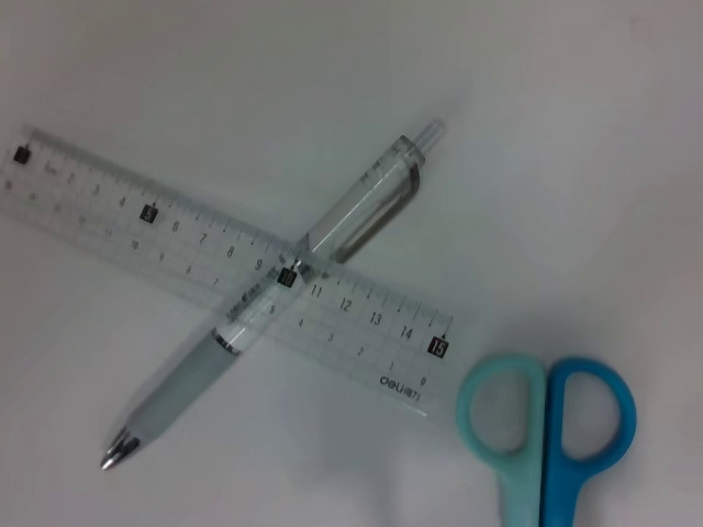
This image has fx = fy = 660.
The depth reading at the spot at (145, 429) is 20.7 cm.
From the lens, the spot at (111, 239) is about 21.6 cm away.
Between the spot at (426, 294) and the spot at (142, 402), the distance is 9.6 cm.
